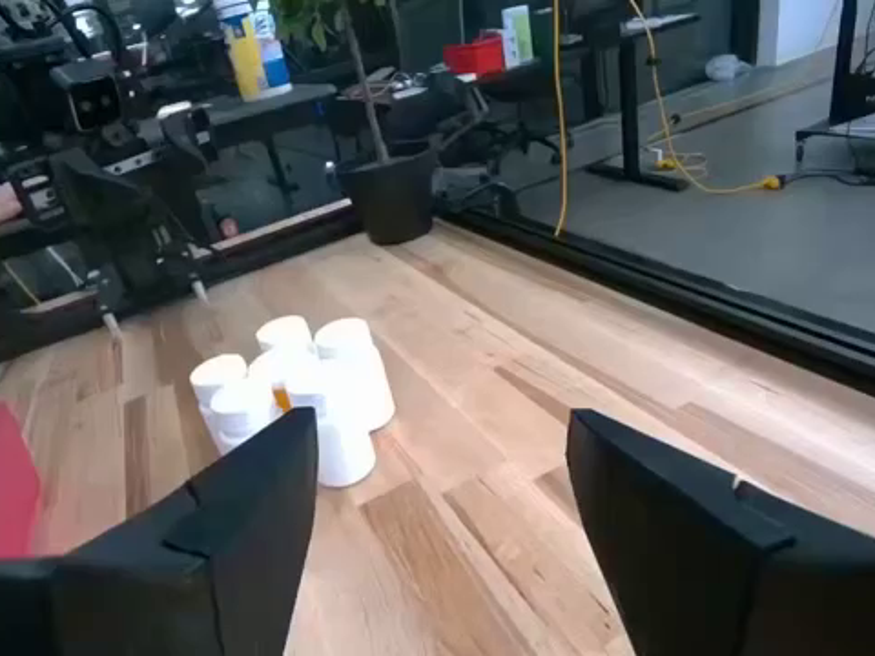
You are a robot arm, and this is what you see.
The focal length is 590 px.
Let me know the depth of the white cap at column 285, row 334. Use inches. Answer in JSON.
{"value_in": 15.9}
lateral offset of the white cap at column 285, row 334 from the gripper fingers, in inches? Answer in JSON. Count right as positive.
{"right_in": -3.4}
